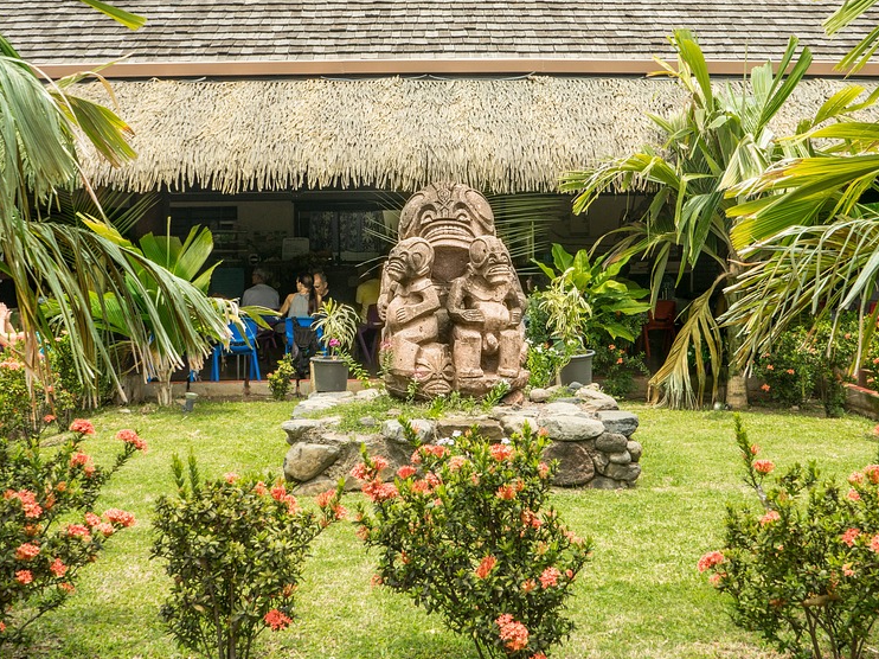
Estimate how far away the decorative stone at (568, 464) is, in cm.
687.1
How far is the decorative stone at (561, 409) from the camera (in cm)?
747.7
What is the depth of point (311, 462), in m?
6.766
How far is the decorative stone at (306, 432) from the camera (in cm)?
696.1
